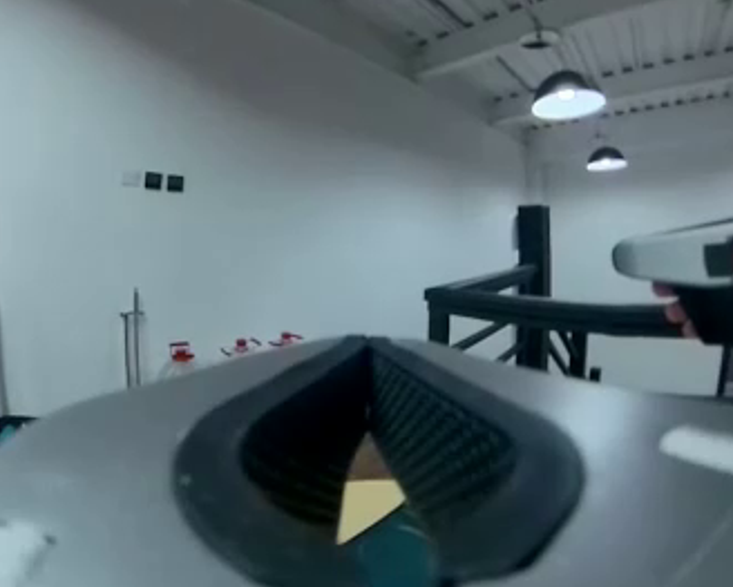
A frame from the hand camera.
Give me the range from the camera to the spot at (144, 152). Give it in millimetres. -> About 1345 mm.
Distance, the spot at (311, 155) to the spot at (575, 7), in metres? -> About 2.173 m.
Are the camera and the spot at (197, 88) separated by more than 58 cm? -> Yep.
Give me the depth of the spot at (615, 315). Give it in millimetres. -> About 710 mm.
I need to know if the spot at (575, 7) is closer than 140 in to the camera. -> Yep.
